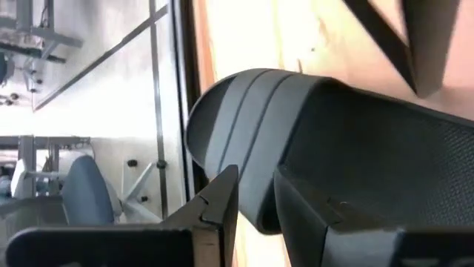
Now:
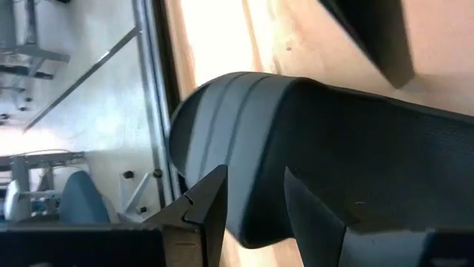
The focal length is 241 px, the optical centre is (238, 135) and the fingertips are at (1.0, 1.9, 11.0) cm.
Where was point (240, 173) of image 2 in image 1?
[261, 166]
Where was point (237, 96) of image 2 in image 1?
[263, 92]
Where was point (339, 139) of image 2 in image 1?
[359, 139]
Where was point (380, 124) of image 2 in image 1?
[401, 128]
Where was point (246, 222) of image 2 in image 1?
[264, 209]
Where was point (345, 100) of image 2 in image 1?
[369, 103]
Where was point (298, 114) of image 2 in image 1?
[322, 113]
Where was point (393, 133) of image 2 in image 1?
[414, 138]
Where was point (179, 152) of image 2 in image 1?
[199, 143]
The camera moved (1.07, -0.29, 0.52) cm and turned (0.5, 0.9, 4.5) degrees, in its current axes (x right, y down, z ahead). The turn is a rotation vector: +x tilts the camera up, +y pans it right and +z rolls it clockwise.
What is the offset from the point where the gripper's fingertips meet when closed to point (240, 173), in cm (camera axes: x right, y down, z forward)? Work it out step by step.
Match in image 1: (261, 166)
Lens distortion: small
Without the rotation = (261, 166) rotated by (-0.5, -0.9, -4.5) degrees = (260, 166)
Disparity in x = 260 − 240 = 20 px
Pixels from centre = 260 − 238 = 22 px
Depth = (focal length × move right − pixels from centre × move ahead) ÷ disparity = (241 × 1.07 − 22 × 0.52) ÷ 20 = (257.87 − 11.44) ÷ 20 = 246.43 ÷ 20 = 12.3 cm
Right of the camera = (x − centre x) × depth ÷ focal length = (240 − 238) × 12.3 ÷ 241 = 0.1 cm
Down from the camera = (y − centre y) × depth ÷ focal length = (173 − 135) × 12.3 ÷ 241 = 1.9 cm
Offset = (right, down, depth) − fingertips = (0.1, 1.9, 12.3) − (1.0, 1.9, 11.0) = (-0.9, 0.0, 1.3) cm
If I closed now, would that point be between the fingertips? maybe
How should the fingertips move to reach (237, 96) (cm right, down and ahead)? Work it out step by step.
Match in image 1: (263, 92)
Lens distortion: small
Without the rotation = (263, 92) rotated by (-0.5, -0.9, -4.5) degrees = (256, 93)
Disparity in x = 256 − 237 = 19 px
Pixels from centre = 256 − 238 = 18 px
Depth = (focal length × move right − pixels from centre × move ahead) ÷ disparity = (241 × 1.07 − 18 × 0.52) ÷ 19 = (257.87 − 9.36) ÷ 19 = 248.51 ÷ 19 = 13.1 cm
Right of the camera = (x − centre x) × depth ÷ focal length = (237 − 238) × 13.1 ÷ 241 = -0.1 cm
Down from the camera = (y − centre y) × depth ÷ focal length = (96 − 135) × 13.1 ÷ 241 = -2.1 cm
Offset = (right, down, depth) − fingertips = (-0.1, -2.1, 13.1) − (1.0, 1.9, 11.0) = (-1.1, -4.0, 2.1) cm
If I closed now, would that point be between the fingertips? no
